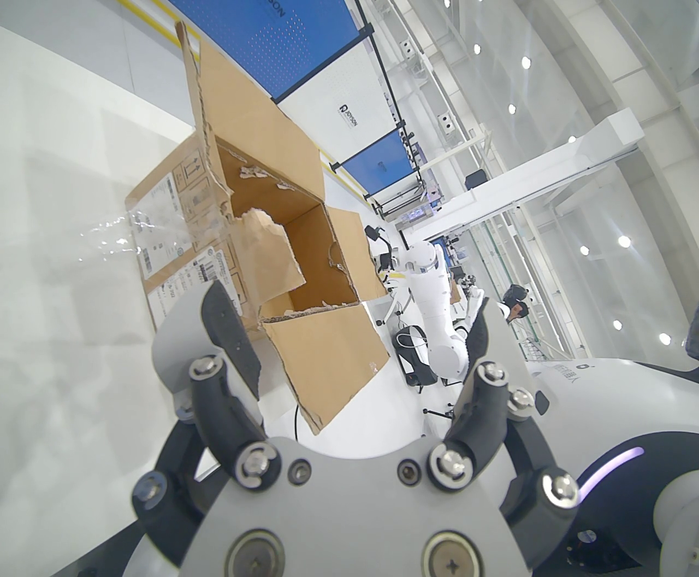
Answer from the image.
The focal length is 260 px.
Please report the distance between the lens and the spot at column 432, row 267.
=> From the look of it, the spot at column 432, row 267 is 0.74 m from the camera.
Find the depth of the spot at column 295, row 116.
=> The depth of the spot at column 295, row 116 is 2.66 m.
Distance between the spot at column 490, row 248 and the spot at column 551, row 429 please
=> The actual distance between the spot at column 490, row 248 and the spot at column 551, row 429 is close to 6.98 m.
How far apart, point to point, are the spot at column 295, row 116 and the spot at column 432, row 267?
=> The spot at column 295, row 116 and the spot at column 432, row 267 are 2.73 m apart.
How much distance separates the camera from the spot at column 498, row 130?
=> Relative to the camera, the spot at column 498, row 130 sits at a depth of 5.57 m.
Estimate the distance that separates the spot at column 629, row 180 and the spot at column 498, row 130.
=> In the real scene, the spot at column 629, row 180 and the spot at column 498, row 130 are separated by 2.68 m, point to point.
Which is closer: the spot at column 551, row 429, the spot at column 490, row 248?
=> Comparing how far the spot at column 551, row 429 and the spot at column 490, row 248 are from the camera, the nearer is the spot at column 551, row 429.
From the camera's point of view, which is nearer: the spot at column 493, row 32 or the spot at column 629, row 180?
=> The spot at column 493, row 32 and the spot at column 629, row 180 differ in depth, and the closer of them is the spot at column 629, row 180.
